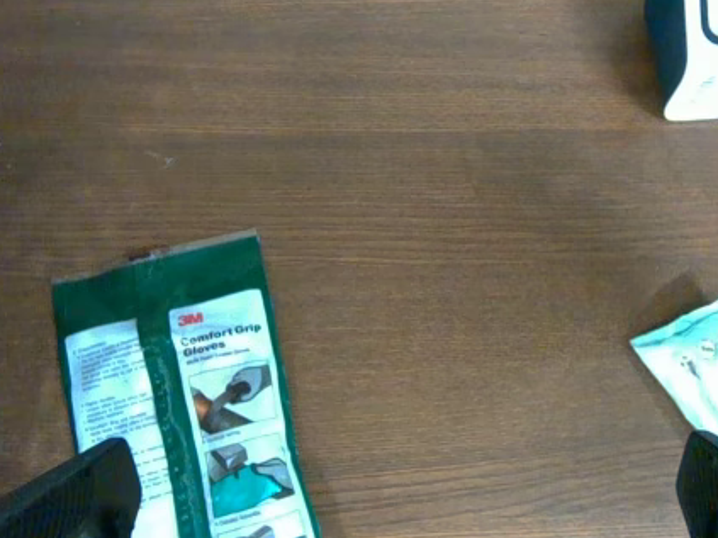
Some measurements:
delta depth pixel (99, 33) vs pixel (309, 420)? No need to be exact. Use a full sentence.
The depth gap between pixel (309, 420) and the farther pixel (99, 33) is 9 cm.
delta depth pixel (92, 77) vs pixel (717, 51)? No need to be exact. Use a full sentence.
The depth gap between pixel (717, 51) and the farther pixel (92, 77) is 8 cm.
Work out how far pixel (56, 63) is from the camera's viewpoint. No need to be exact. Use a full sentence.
The depth of pixel (56, 63) is 44 cm.
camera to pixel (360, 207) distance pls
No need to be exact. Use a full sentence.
Looking through the camera, pixel (360, 207) is about 40 cm away.
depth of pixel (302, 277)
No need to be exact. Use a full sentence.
The distance between the camera and pixel (302, 277) comes out to 39 cm.
